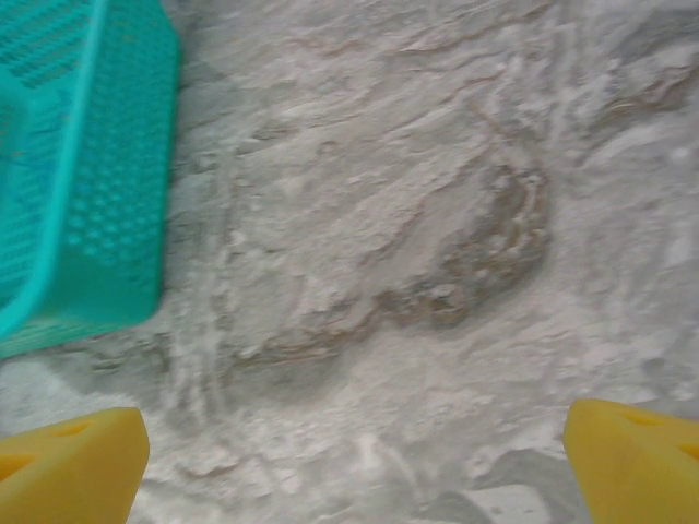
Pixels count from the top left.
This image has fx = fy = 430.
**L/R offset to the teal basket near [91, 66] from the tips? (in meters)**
Left by 0.146 meters.

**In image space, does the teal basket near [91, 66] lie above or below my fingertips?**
Above.

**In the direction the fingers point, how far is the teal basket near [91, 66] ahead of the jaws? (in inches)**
Approximately 7.6 inches.

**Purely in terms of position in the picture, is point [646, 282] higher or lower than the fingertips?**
Higher.

